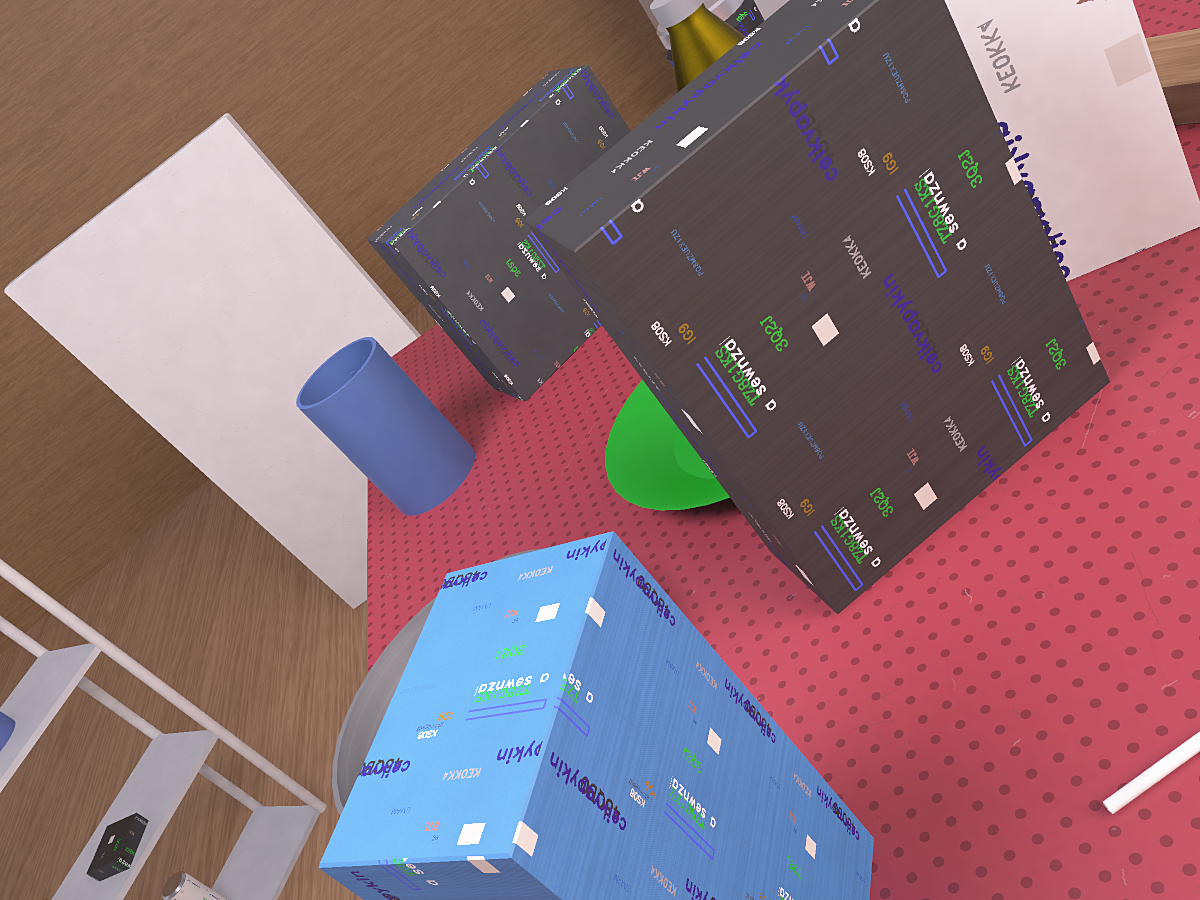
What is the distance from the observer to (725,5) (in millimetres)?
730

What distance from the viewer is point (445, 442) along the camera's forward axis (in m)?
0.737

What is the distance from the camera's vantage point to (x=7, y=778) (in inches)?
63.19

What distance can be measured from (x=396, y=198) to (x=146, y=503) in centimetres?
136.5

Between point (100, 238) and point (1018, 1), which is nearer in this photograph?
point (1018, 1)

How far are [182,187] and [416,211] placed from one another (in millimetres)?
1438

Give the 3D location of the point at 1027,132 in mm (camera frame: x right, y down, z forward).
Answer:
(194, -144, 482)

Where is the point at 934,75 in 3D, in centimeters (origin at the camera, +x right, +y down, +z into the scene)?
(12.0, -13.4, 38.1)

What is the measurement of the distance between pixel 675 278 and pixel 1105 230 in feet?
0.844

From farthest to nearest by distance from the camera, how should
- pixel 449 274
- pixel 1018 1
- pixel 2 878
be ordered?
pixel 2 878, pixel 449 274, pixel 1018 1

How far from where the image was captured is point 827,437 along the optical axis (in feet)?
1.389

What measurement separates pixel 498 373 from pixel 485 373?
1.39 inches

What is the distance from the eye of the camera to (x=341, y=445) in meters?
0.718

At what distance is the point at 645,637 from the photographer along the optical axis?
291 mm

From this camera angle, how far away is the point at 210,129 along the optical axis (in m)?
1.932

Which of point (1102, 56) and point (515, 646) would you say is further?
point (1102, 56)

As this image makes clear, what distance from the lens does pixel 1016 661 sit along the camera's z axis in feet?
1.297
